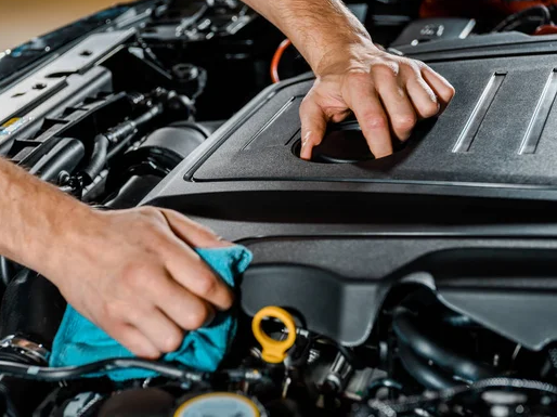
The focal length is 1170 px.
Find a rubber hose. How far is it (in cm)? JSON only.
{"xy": [436, 350], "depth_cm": 79.6}
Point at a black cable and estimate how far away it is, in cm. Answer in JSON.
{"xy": [57, 370], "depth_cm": 85.2}
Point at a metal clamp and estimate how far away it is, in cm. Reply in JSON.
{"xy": [20, 349], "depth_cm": 89.3}
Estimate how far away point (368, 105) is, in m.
0.98
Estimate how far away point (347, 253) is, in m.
0.85
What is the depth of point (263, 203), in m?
0.94
